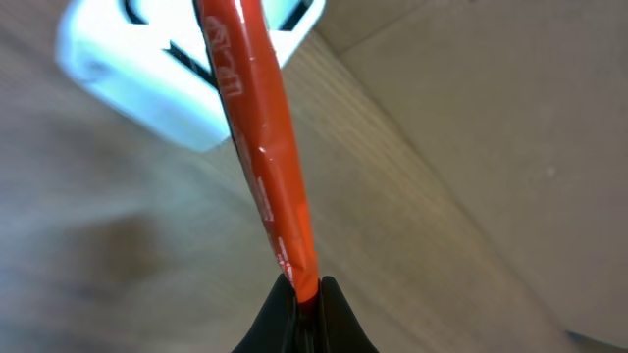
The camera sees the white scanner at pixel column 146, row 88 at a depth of 0.16 metres.
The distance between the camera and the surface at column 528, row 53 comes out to 0.21 metres.
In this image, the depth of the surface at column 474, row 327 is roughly 0.40 metres.
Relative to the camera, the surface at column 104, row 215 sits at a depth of 0.19 metres.
